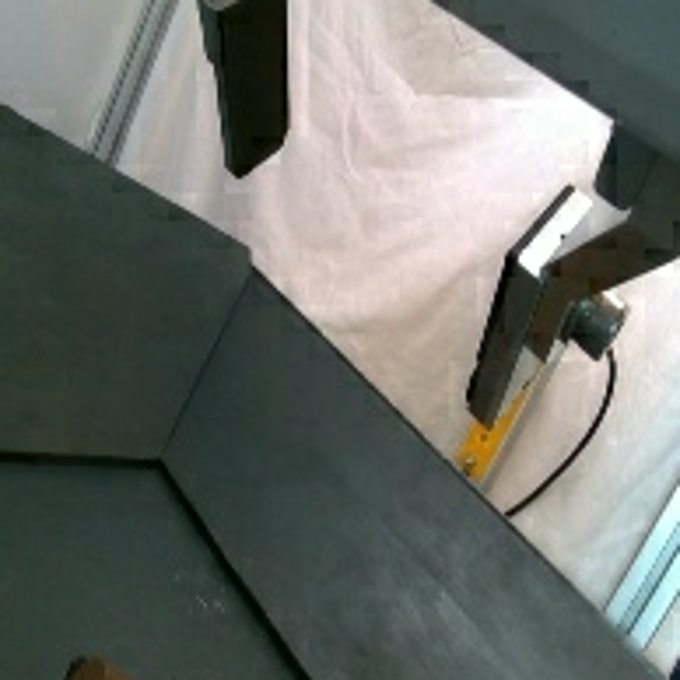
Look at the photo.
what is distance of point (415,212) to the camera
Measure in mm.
672mm.

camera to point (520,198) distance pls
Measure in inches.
24.0in.

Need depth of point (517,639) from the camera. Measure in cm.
42.9cm.

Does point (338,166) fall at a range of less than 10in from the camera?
No.

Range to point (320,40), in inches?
31.0in.

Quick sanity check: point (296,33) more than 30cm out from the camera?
Yes.

